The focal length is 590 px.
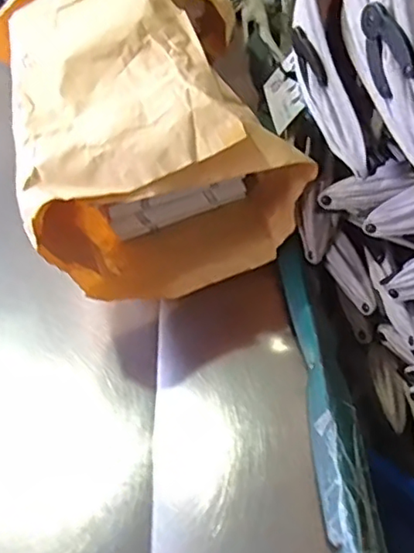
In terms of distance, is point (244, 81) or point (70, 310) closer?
point (70, 310)

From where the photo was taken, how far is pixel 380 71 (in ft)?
1.935

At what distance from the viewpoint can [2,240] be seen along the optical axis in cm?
96.2

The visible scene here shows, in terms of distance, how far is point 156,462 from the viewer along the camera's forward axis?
674 millimetres

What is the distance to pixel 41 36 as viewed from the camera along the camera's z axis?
84.2cm

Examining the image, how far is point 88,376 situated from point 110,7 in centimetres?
51.7

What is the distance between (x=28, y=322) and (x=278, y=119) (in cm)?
46.3

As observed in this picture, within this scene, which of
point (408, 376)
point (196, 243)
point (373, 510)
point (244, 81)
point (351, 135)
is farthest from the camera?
point (244, 81)

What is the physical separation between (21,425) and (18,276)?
254mm

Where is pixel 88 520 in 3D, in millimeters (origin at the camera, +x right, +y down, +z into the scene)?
(-127, 261, 641)

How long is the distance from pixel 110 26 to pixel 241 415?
0.555 meters

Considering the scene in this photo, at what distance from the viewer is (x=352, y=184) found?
0.721m

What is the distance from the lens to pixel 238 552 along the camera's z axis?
620mm

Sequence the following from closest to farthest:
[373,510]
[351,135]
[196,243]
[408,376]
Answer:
[373,510] < [351,135] < [408,376] < [196,243]

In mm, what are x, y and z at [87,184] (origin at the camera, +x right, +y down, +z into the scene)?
(-140, -108, 691)

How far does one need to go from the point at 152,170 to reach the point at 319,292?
0.318 metres

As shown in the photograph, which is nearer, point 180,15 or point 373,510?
point 373,510

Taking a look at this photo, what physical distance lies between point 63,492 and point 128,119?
443 millimetres

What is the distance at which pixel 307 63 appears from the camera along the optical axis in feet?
2.237

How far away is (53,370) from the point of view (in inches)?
30.94

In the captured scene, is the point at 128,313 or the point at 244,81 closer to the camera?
the point at 128,313

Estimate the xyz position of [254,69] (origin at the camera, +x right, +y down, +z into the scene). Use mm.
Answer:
(100, -430, 1199)

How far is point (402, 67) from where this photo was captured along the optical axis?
561 mm
